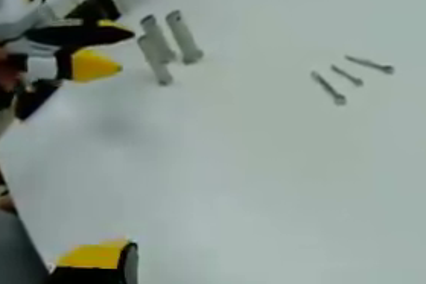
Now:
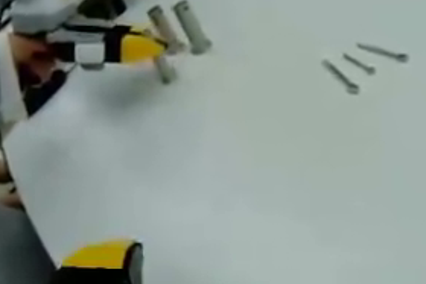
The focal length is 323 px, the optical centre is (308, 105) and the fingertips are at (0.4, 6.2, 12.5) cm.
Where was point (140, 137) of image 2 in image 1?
[131, 143]
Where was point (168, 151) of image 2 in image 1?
[159, 157]
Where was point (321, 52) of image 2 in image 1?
[310, 63]
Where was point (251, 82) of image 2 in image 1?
[242, 92]
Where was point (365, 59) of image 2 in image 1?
[353, 71]
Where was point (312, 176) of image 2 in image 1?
[301, 184]
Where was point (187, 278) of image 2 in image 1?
[180, 280]
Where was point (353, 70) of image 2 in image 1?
[341, 81]
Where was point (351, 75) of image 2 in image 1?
[338, 86]
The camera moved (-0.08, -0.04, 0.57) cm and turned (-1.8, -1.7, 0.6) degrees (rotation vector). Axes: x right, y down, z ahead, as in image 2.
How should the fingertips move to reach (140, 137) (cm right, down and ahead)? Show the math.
In image 1: (131, 143)
Lens distortion: too large to triangulate
Estimated depth ≈ 28.0 cm
Right of the camera ≈ -16.2 cm
Down from the camera ≈ 3.1 cm
From the fingertips = (right, down, depth) - fingertips = (-16.2, 3.1, 28.0) - (0.4, 6.2, 12.5) = (-16.6, -3.1, 15.5) cm
Between the fingers? no
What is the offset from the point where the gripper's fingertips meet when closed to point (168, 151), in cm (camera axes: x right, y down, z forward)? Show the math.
In image 1: (159, 157)
Lens distortion: too large to triangulate
Estimated depth ≈ 25.8 cm
Right of the camera ≈ -12.1 cm
Down from the camera ≈ 3.9 cm
From the fingertips = (right, down, depth) - fingertips = (-12.1, 3.9, 25.8) - (0.4, 6.2, 12.5) = (-12.5, -2.3, 13.3) cm
Between the fingers? no
